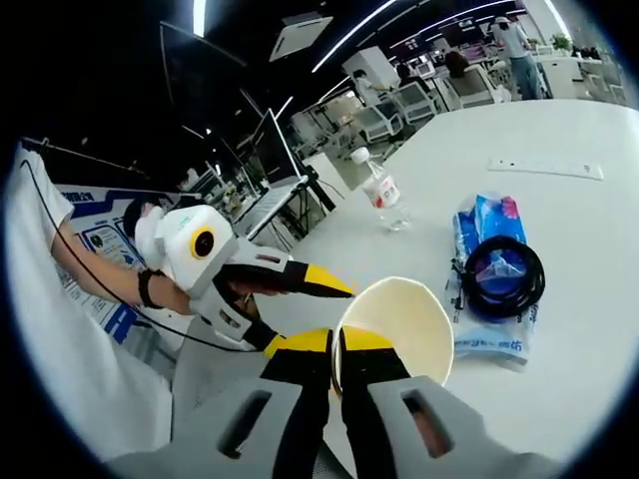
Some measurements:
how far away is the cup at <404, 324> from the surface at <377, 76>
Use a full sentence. A straight line from the surface at <377, 76> to the cup at <404, 324> would be 5.93 metres long.
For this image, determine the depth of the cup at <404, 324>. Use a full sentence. The range from the camera to the cup at <404, 324> is 0.11 metres.
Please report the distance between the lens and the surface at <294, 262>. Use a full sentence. The surface at <294, 262> lies at roughly 0.20 metres from the camera.
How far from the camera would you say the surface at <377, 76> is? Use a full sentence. The distance from the camera to the surface at <377, 76> is 4.21 metres.
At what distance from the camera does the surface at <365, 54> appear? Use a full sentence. The surface at <365, 54> appears at a camera distance of 3.94 metres.
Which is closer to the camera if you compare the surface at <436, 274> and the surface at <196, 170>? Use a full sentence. Looking at the surface at <436, 274> and the surface at <196, 170>, what sits nearer the lens is the surface at <436, 274>.
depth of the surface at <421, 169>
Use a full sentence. The camera sees the surface at <421, 169> at a depth of 0.55 metres.
